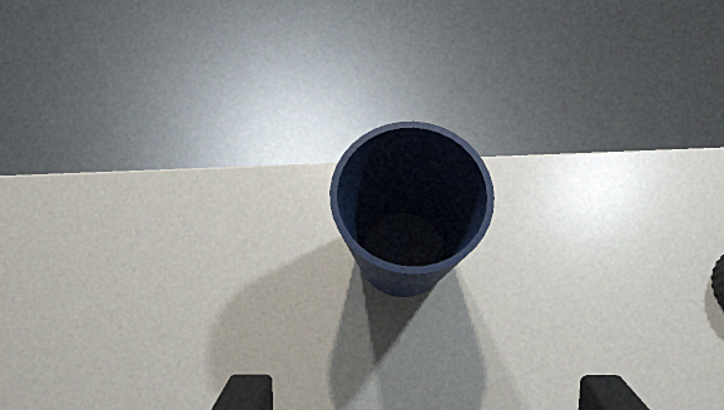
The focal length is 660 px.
Which sits closer to the camera, pixel (x=580, y=82) or pixel (x=108, y=181), in this frame?
pixel (x=108, y=181)

Is pixel (x=36, y=406) nearer the camera than pixel (x=44, y=131), or is it the reverse?
pixel (x=36, y=406)

Estimate the camera's range to the cup at pixel (x=411, y=205). I need it in centimetres. Round it. Leave out the unit.
34

distance from camera to pixel (x=674, y=70) in centimetres? Round it. Leave out the unit.
132

closest to cam between pixel (x=110, y=133) and pixel (x=155, y=225)?
pixel (x=155, y=225)

